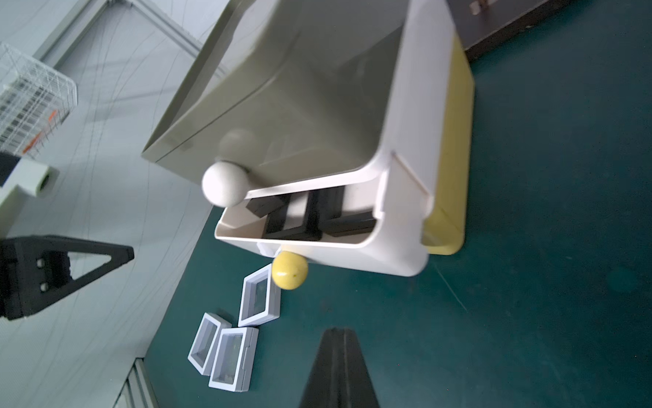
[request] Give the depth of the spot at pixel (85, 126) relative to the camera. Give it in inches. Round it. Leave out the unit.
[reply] 22
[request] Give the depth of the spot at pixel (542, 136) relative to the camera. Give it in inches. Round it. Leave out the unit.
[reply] 9
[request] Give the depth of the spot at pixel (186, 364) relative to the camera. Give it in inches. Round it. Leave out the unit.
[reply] 16
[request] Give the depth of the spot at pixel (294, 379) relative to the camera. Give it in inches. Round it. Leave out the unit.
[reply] 11
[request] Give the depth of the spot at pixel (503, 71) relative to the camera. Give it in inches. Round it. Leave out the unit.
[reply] 11
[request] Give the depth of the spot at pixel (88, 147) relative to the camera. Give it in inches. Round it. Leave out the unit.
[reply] 22
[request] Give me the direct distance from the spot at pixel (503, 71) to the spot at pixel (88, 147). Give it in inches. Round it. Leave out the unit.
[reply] 31
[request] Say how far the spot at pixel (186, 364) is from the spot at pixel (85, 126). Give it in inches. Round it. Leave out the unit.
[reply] 21
